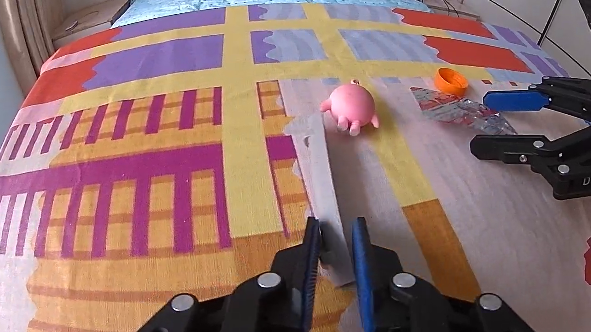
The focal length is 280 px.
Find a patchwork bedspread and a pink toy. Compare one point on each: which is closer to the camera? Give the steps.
Patchwork bedspread: pixel (150, 173), depth ≈ 13.3 cm
Pink toy: pixel (351, 103), depth ≈ 16.4 cm
Depths: 13.3 < 16.4
Closer: patchwork bedspread
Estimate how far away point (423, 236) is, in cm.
13.7
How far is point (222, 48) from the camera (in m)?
0.218
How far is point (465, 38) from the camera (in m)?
0.326
